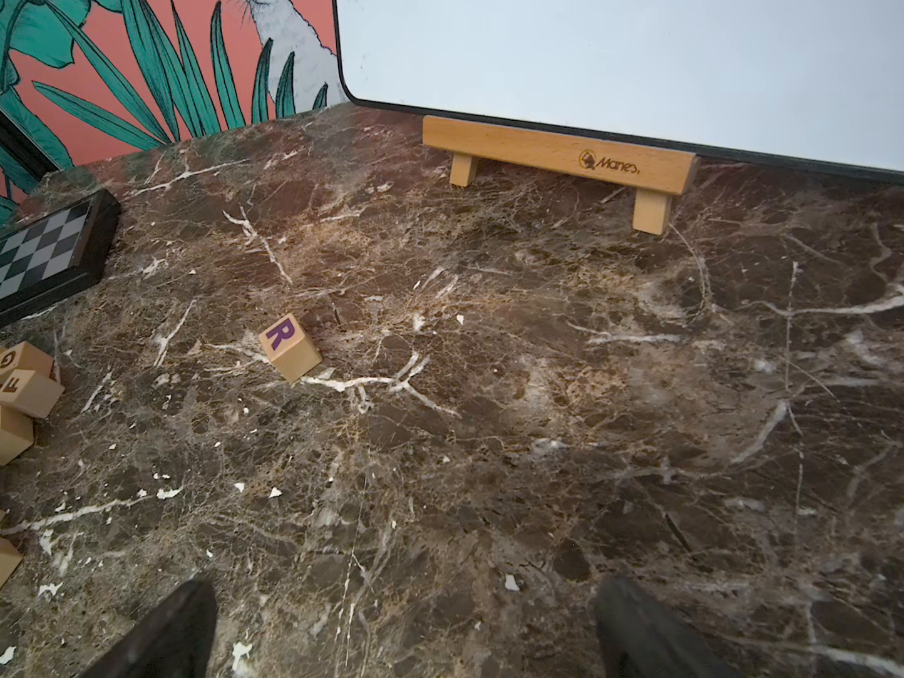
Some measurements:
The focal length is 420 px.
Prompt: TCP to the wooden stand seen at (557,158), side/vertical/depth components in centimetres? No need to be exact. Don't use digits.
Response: right by ten centimetres, up by seven centimetres and forward by twenty-four centimetres

